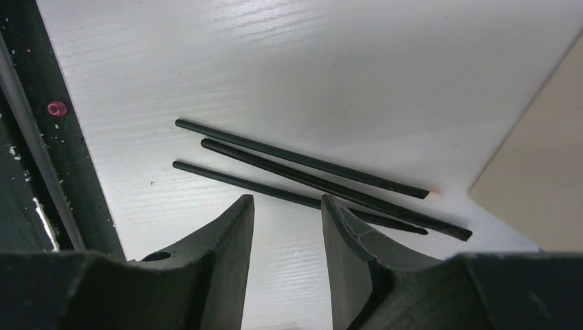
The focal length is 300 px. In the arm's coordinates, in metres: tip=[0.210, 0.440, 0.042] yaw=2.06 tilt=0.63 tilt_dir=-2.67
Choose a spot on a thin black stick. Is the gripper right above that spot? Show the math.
Thin black stick: pixel (322, 185)
Where the gripper would land: (286, 180)
Offset right in the picture ≈ 0.021 m
Offset up in the picture ≈ -0.002 m
Picture right, in the arm's axes = (cos(yaw), sin(yaw)) = (cos(2.06), sin(2.06)) = (-0.470, 0.883)
Picture up, in the arm's axes = (-sin(yaw), cos(yaw)) = (-0.883, -0.470)
Move = offset right × picture right + offset up × picture up = 0.021 × (-0.470, 0.883) + (-0.002) × (-0.883, -0.470) = (-0.008, 0.019) m
Target = tip + move = (0.210, 0.440) + (-0.008, 0.019) = (0.202, 0.459) m
Distance to move = √((-0.008)² + 0.019²) = 0.021 m
Lined up (within 0.02 m)? 0.021 ≥ 0.02, so no
